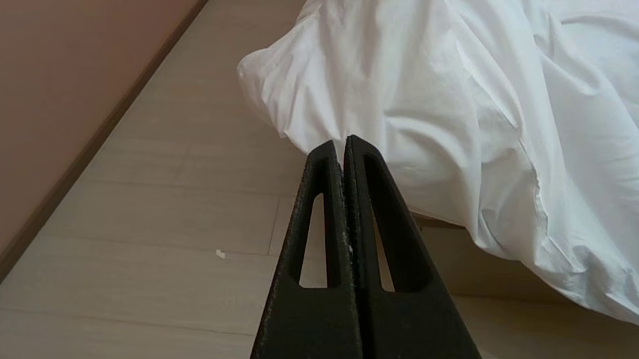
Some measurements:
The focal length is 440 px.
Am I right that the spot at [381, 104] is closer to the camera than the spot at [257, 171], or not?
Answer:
Yes
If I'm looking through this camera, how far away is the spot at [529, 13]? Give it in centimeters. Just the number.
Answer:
55.3
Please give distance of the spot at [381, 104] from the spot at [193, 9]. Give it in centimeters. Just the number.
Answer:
174.7
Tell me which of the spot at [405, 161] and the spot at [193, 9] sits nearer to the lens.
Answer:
spot at [405, 161]
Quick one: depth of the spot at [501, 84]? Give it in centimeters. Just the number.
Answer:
48.2
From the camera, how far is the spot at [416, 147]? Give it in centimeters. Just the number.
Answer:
48.7
